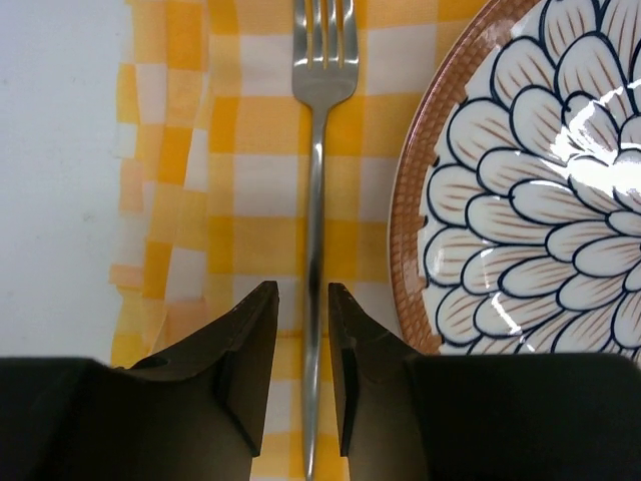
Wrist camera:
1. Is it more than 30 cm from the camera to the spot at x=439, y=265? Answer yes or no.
no
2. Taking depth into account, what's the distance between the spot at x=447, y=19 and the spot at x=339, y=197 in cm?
about 7.6 cm
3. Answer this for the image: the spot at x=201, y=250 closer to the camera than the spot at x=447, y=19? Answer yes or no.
no
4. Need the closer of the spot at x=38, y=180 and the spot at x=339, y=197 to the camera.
the spot at x=339, y=197
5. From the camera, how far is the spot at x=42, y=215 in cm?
about 19.0 cm
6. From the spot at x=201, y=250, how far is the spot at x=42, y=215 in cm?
about 9.1 cm
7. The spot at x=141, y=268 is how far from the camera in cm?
about 18.1 cm
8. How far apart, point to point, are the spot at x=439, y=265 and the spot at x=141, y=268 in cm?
about 13.2 cm
